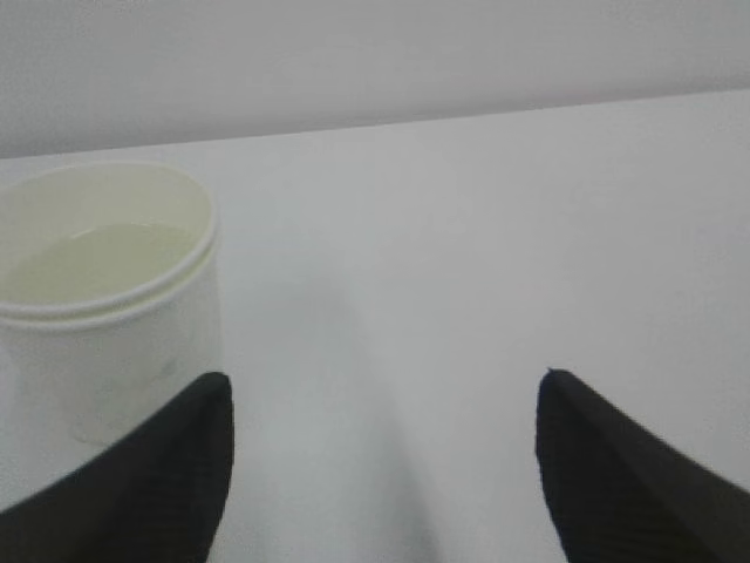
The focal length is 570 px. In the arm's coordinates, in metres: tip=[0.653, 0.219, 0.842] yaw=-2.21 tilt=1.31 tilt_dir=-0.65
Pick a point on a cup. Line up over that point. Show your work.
Cup: at (111, 318)
Spot straight below the gripper: below the picture
Offset right in the picture ≈ -0.068 m
Offset up in the picture ≈ 0.031 m
Picture right, in the arm's axes = (cos(yaw), sin(yaw)) = (cos(-2.21), sin(-2.21)) = (-0.597, -0.803)
Picture up, in the arm's axes = (-sin(yaw), cos(yaw)) = (0.803, -0.597)
Move = offset right × picture right + offset up × picture up = -0.068 × (-0.597, -0.803) + 0.031 × (0.803, -0.597) = (0.065, 0.036) m
New position = tip + move = (0.653, 0.219) + (0.065, 0.036) = (0.718, 0.255) m
Length of the move = √(0.065² + 0.036²) = 0.074 m
Lined up before moving (within 0.02 m)? 0.074 ≥ 0.02, so no
